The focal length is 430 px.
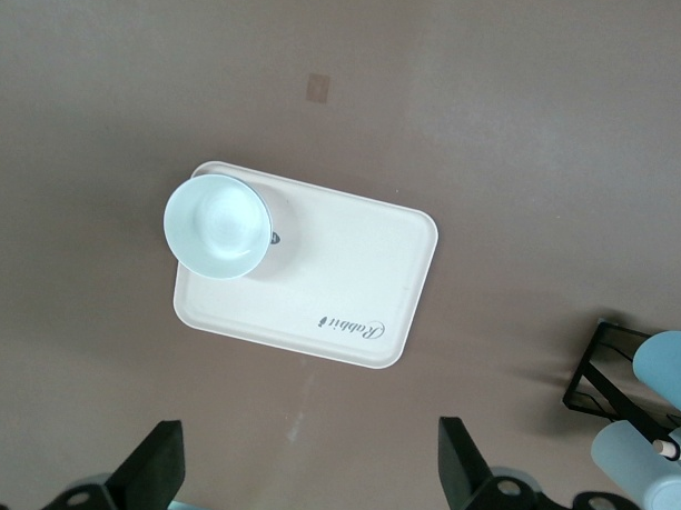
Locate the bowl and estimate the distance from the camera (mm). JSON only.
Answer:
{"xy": [215, 226], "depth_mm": 518}

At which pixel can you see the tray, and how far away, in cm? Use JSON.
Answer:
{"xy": [348, 270], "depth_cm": 55.3}

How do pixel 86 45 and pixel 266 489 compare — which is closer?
pixel 86 45

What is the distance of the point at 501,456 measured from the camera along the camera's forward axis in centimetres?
62.7

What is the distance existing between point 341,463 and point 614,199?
51.8cm

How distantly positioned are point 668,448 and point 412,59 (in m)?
0.486

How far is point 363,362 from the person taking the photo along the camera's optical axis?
587mm

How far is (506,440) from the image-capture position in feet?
2.031

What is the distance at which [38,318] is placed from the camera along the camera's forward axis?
1.900 feet

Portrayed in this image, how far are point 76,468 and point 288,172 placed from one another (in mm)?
559

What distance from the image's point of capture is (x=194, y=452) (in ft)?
2.079

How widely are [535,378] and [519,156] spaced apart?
305 millimetres

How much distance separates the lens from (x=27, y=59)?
0.493 metres

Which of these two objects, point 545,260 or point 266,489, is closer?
point 545,260

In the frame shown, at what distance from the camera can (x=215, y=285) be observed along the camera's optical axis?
560 millimetres

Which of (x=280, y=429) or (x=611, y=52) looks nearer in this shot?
(x=611, y=52)

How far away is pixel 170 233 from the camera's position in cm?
48.5

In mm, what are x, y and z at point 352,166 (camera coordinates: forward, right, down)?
(519, 14, -106)

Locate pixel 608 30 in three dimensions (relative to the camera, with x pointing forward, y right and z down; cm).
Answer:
(47.5, 29.4, -24.7)
